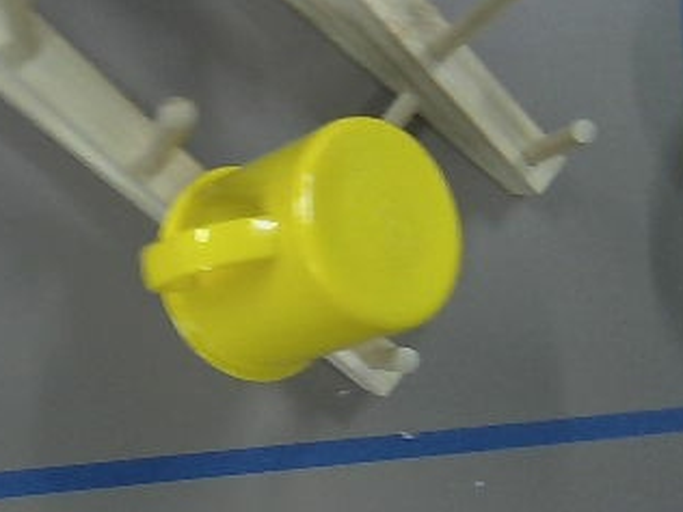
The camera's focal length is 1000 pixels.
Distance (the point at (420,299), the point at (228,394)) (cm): 11.8
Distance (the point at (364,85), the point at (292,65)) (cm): 3.0
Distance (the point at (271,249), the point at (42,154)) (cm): 13.8
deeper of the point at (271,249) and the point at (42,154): point at (42,154)
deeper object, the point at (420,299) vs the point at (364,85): point at (364,85)
